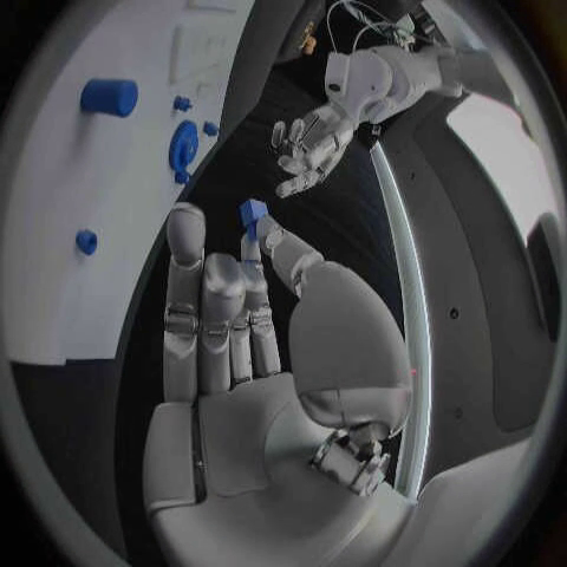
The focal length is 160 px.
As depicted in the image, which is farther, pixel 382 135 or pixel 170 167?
pixel 382 135

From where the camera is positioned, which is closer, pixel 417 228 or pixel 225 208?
pixel 225 208

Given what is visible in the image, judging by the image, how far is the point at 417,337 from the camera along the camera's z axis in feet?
3.34

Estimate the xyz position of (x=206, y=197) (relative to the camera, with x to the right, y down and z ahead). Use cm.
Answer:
(-38.7, -35.5, 74.0)

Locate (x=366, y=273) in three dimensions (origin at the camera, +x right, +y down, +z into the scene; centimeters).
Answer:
(67.5, -5.6, 113.2)

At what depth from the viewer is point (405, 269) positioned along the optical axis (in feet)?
4.41

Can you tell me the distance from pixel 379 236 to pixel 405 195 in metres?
0.70

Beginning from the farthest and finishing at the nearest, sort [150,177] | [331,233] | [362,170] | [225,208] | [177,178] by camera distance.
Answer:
[362,170] > [331,233] > [225,208] > [177,178] > [150,177]

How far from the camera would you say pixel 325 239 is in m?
1.02

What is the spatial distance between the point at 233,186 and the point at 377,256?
4.145ft

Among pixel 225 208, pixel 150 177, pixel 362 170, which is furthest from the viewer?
pixel 362 170

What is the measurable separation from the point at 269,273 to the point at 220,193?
1.487ft

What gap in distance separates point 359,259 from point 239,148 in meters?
1.10

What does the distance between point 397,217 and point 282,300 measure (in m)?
1.77

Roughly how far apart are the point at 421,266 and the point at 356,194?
2.864 ft

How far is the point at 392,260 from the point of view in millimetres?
1429

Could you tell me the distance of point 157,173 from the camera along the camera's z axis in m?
0.15

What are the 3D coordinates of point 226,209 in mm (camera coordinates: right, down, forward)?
(-280, -304, 772)

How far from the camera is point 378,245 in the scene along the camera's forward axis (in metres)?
1.35

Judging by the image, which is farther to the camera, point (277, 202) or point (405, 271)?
point (405, 271)

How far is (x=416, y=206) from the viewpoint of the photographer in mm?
1309

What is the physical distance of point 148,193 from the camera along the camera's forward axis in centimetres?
14.8

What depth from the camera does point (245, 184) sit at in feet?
2.84
